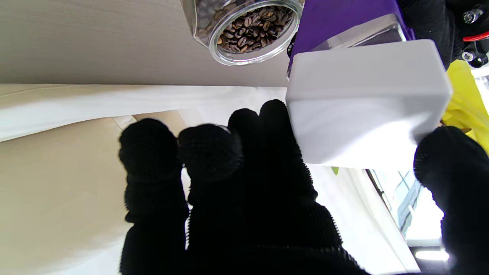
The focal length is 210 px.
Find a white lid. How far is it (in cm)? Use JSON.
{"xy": [366, 99], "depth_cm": 8.6}
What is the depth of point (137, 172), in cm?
7.7
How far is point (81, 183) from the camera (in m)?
0.304
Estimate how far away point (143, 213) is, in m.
0.082
